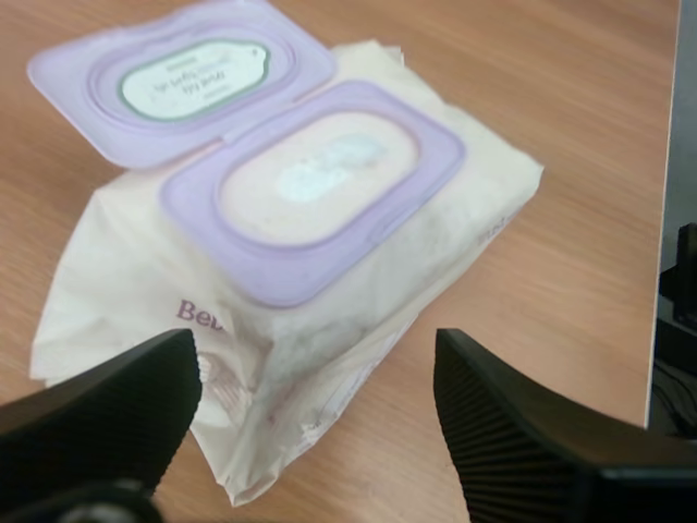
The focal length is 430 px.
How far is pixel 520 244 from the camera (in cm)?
25.0

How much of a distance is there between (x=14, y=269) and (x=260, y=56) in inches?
5.48

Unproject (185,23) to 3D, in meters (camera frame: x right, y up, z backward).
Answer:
(-0.073, 0.101, -0.179)

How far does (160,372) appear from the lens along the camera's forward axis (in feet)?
0.312

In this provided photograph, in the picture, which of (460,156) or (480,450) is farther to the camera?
(460,156)

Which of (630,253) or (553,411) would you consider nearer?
(553,411)

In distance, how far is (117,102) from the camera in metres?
0.145

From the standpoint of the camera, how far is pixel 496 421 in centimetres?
7.2

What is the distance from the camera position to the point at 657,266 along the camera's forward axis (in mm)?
266

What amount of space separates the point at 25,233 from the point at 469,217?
192mm

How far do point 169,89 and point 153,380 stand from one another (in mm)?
113

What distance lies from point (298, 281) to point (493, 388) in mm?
63

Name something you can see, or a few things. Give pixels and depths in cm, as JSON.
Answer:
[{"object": "small white label", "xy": [196, 77], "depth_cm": 16.4}]

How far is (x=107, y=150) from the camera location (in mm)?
133

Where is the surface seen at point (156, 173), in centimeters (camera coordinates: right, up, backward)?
(-6.5, 2.8, -13.7)

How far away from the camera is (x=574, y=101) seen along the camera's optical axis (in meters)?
0.333

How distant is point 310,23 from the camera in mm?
306
